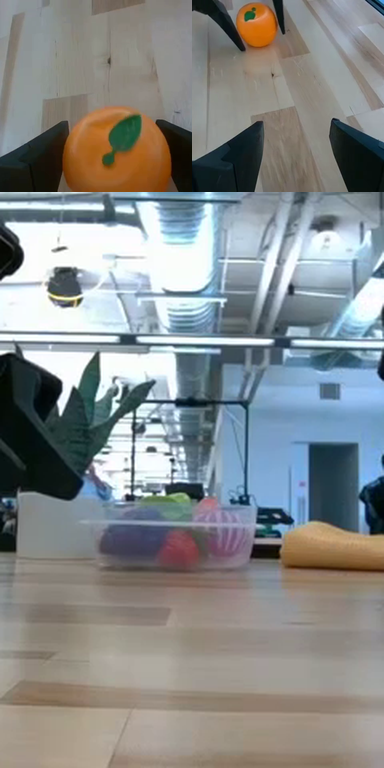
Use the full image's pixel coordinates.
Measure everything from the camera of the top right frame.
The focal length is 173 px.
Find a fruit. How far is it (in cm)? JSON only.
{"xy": [256, 24], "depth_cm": 20.7}
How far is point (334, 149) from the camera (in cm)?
9.7
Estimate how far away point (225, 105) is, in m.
0.19
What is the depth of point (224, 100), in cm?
19.2
